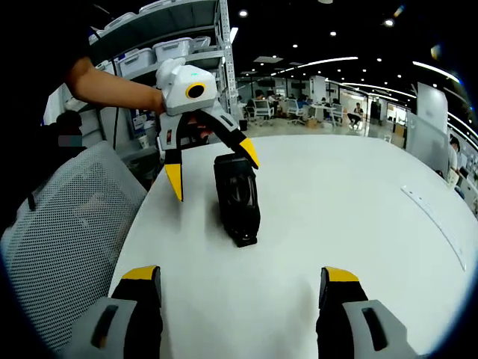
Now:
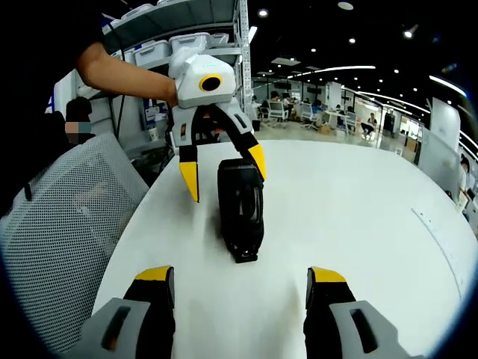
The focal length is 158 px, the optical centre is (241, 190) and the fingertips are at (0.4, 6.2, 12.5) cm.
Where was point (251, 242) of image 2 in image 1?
[250, 225]
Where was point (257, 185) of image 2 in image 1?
[250, 173]
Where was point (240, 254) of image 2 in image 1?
[240, 238]
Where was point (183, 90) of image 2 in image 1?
[171, 99]
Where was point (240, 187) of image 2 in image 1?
[235, 175]
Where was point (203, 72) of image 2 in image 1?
[188, 81]
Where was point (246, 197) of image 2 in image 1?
[241, 185]
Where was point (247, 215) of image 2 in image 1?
[244, 201]
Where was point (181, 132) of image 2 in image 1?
[167, 138]
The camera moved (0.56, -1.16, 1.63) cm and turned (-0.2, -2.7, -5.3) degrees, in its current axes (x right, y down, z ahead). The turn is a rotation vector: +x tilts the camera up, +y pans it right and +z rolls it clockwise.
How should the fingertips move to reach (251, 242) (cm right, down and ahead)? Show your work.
Match in image 1: (250, 225)
Lens distortion: too large to triangulate
Depth by eye ≈ 16.1 cm
Right of the camera ≈ 1.1 cm
Down from the camera ≈ 5.5 cm
From the fingertips = (right, down, depth) − fingertips = (1.1, 5.5, 16.1) − (0.4, 6.2, 12.5) = (0.7, -0.7, 3.6) cm
Between the fingers? no
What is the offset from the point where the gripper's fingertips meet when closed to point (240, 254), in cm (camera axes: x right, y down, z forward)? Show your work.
Match in image 1: (240, 238)
Lens distortion: too large to triangulate
Depth by eye ≈ 15.9 cm
Right of the camera ≈ -0.2 cm
Down from the camera ≈ 6.9 cm
From the fingertips = (right, down, depth) − fingertips = (-0.2, 6.9, 15.9) − (0.4, 6.2, 12.5) = (-0.6, 0.7, 3.4) cm
Between the fingers? no
